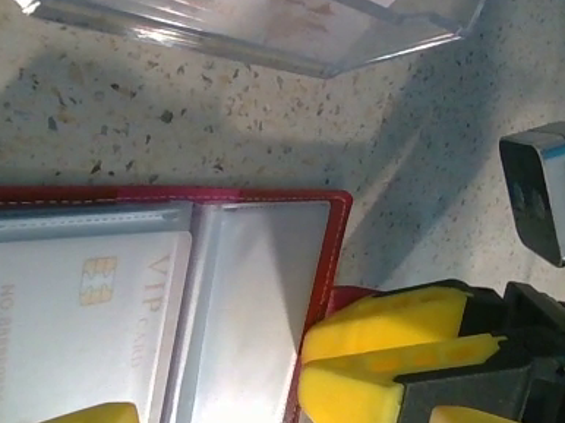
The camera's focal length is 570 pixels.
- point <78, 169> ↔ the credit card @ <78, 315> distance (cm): 3.4
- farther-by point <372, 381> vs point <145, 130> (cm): 2.4
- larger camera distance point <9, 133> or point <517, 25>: point <517, 25>
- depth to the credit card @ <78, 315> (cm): 12.7
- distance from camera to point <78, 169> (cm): 13.2
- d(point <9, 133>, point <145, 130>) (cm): 3.4
